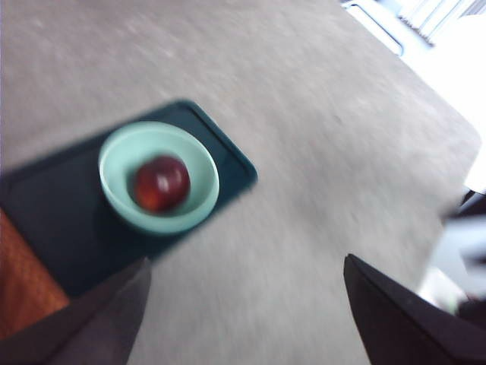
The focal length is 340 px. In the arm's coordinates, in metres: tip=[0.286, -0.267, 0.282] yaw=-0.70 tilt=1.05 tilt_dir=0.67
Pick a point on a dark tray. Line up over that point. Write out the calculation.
Dark tray: pixel (53, 199)
Going straight down, the gripper lands: below the picture
Offset right in the picture ≈ -0.134 m
Offset up in the picture ≈ 0.156 m
Picture right, in the arm's axes = (cos(yaw), sin(yaw)) = (cos(-0.70), sin(-0.70)) = (0.765, -0.644)
Picture up, in the arm's axes = (-sin(yaw), cos(yaw)) = (0.644, 0.765)
Move = offset right × picture right + offset up × picture up = -0.134 × (0.765, -0.644) + 0.156 × (0.644, 0.765) = (-0.002, 0.206) m
Goal = tip + move = (0.286, -0.267) + (-0.002, 0.206) = (0.284, -0.061) m
Distance to move = √((-0.002)² + 0.206²) = 0.206 m
Lined up before moving (within 0.02 m)? 0.206 ≥ 0.02, so no
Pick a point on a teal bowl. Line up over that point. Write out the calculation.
Teal bowl: pixel (139, 141)
Going straight down, the gripper lands: below the picture
Offset right in the picture ≈ -0.064 m
Offset up in the picture ≈ 0.225 m
Picture right, in the arm's axes = (cos(yaw), sin(yaw)) = (cos(-0.70), sin(-0.70)) = (0.765, -0.644)
Picture up, in the arm's axes = (-sin(yaw), cos(yaw)) = (0.644, 0.765)
Move = offset right × picture right + offset up × picture up = -0.064 × (0.765, -0.644) + 0.225 × (0.644, 0.765) = (0.096, 0.213) m
Goal = tip + move = (0.286, -0.267) + (0.096, 0.213) = (0.382, -0.054) m
Distance to move = √(0.096² + 0.213²) = 0.234 m
Lined up before moving (within 0.02 m)? 0.234 ≥ 0.02, so no
